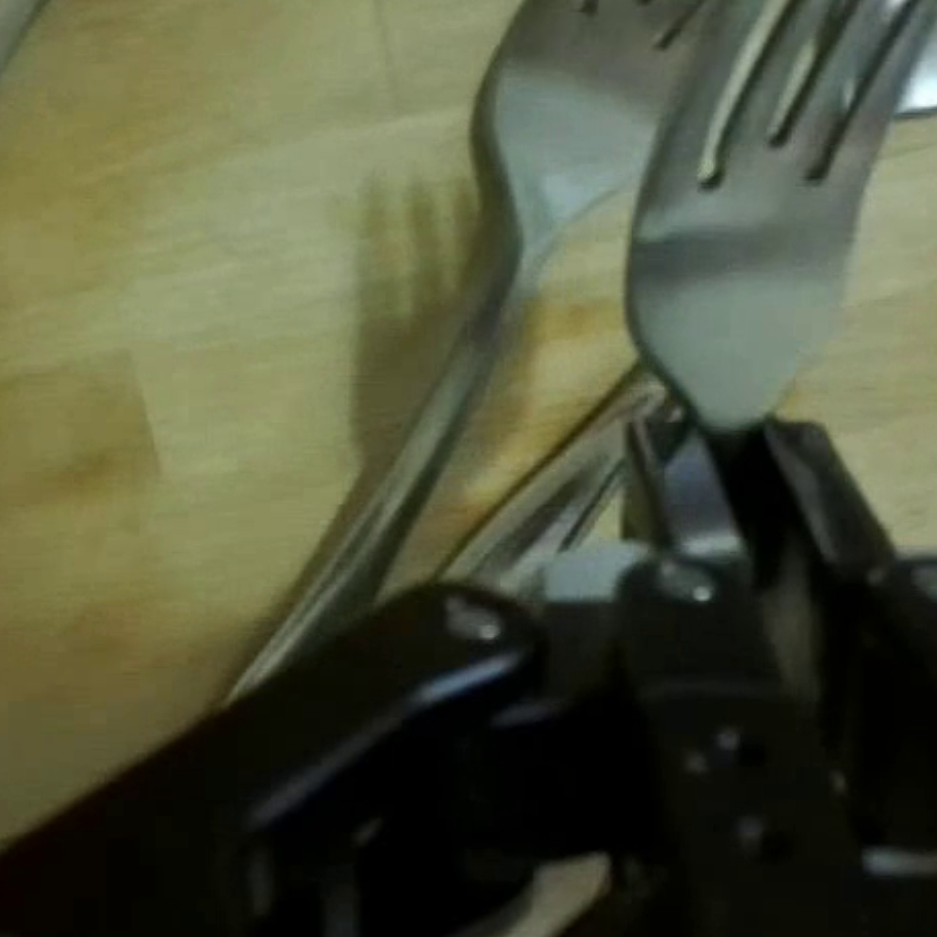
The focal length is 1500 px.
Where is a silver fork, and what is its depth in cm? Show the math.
Position in the image: (749, 210)
Endpoints: (707, 76), (879, 143)
Size in pixels = √((879 − 707)² + (143 − 76)²) = 185 px
Real size ≈ 2.1 cm
Distance from the camera = focal length × real size ÷ size in pixels = 1500 × 2.1 ÷ 185 = 17.0 cm
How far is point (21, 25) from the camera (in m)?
0.180
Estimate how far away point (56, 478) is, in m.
0.213
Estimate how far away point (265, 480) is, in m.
0.223
